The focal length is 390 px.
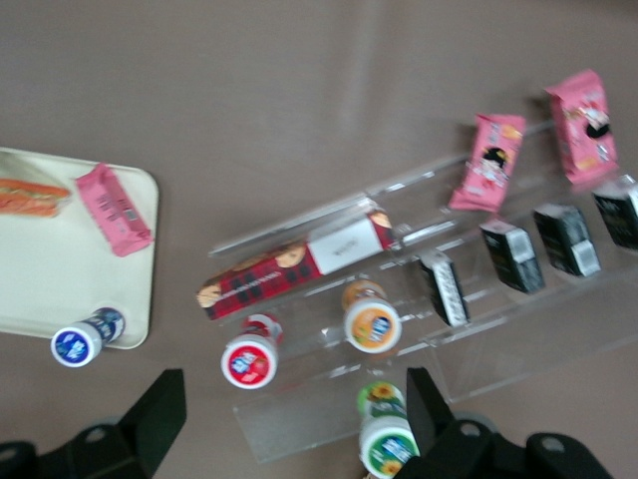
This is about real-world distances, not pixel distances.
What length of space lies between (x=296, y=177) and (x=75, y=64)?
33.3 centimetres

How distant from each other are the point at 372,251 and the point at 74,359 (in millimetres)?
406

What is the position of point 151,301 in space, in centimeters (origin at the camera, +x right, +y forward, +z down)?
(-25.4, 56.3, 9.1)

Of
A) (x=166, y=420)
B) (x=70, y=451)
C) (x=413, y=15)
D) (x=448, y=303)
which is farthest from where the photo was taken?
(x=413, y=15)

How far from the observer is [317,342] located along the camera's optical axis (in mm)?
536

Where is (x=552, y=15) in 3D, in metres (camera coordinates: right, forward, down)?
(0.298, 0.495, -0.292)

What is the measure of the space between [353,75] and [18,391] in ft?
2.261

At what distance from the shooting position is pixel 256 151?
527 mm

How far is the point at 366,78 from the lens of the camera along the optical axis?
0.510 meters

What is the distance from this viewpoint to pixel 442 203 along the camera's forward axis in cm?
53.4

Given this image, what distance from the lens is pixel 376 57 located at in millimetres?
506

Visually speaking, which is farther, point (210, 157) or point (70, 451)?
point (210, 157)

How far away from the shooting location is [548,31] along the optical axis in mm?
498

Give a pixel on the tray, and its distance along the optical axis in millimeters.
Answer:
(50, 285), 561 millimeters

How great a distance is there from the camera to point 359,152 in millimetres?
525

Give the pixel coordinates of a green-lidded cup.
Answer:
(387, 439)

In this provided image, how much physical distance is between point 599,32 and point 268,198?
48.7cm

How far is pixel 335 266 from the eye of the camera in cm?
43.9

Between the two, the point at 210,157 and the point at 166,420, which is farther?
the point at 210,157
